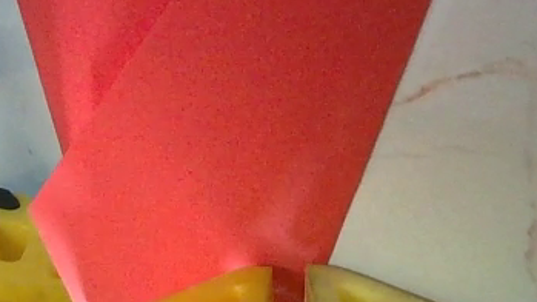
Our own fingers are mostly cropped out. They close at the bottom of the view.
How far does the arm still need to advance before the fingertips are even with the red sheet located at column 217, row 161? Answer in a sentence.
Looking down the gripper's axis, the fingertips are behind the red sheet located at column 217, row 161 by 0.006 m.
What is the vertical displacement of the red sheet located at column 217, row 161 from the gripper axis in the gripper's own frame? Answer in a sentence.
To bring the jaws onto the red sheet located at column 217, row 161 vertically in the wrist view, the gripper should travel 0.021 m up.
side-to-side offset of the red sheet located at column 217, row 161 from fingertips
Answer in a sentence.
The horizontal offset in the image from the tool tip to the red sheet located at column 217, row 161 is 0.011 m to the left.
